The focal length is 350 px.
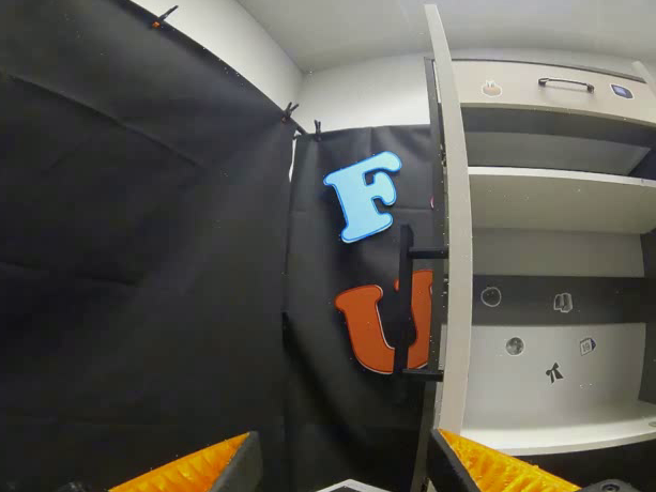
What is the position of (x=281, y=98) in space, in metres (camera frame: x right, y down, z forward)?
(-0.256, -0.895, 1.686)

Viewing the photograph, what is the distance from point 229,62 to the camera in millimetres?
1308

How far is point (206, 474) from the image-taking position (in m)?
0.091

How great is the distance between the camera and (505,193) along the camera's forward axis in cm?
50.0

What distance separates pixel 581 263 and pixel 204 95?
100.5 centimetres

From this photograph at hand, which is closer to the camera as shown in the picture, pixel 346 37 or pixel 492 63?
pixel 492 63

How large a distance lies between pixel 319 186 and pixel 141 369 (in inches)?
33.53

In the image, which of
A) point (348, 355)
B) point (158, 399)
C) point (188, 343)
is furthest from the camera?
point (348, 355)

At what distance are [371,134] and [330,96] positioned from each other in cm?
73.3

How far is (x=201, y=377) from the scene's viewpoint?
0.763 metres

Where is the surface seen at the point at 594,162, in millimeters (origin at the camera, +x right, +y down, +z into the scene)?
(554, -227, 555)

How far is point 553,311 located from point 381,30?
1779 mm

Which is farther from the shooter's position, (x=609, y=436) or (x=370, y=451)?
(x=370, y=451)

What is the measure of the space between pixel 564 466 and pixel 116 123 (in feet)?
4.153

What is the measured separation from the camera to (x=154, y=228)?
71.3 centimetres

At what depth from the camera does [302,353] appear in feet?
3.348

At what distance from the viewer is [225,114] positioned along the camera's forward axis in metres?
0.879

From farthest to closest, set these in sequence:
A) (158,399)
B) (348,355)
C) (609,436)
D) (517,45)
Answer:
(517,45)
(348,355)
(158,399)
(609,436)

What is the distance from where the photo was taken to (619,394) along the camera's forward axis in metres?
0.477

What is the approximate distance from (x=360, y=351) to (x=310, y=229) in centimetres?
46.6

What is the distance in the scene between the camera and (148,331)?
0.676m

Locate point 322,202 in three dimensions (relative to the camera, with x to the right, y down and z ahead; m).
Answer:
(-0.020, -0.167, 1.167)

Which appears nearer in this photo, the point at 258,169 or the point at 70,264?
the point at 70,264
